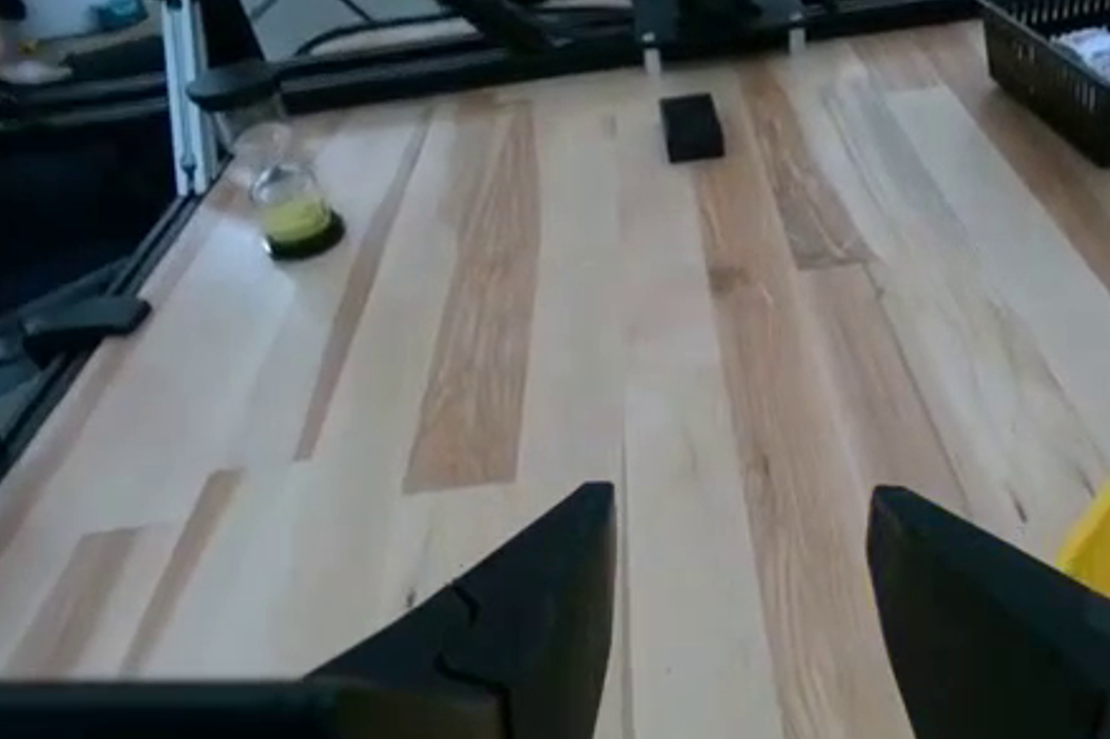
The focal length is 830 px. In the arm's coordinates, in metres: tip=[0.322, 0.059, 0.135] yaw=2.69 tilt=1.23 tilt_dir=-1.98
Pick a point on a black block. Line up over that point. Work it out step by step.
Black block: at (689, 127)
Where the gripper would land: below the picture
Offset right in the picture ≈ -0.012 m
Offset up in the picture ≈ 0.410 m
Picture right, in the arm's axes = (cos(yaw), sin(yaw)) = (cos(2.69), sin(2.69)) = (-0.900, 0.436)
Picture up, in the arm's axes = (-sin(yaw), cos(yaw)) = (-0.436, -0.900)
Move = offset right × picture right + offset up × picture up = -0.012 × (-0.900, 0.436) + 0.410 × (-0.436, -0.900) = (-0.168, -0.374) m
Goal = tip + move = (0.322, 0.059) + (-0.168, -0.374) = (0.154, -0.315) m
Distance to move = √((-0.168)² + (-0.374)²) = 0.410 m
Lined up before moving (within 0.02 m)? 0.410 ≥ 0.02, so no
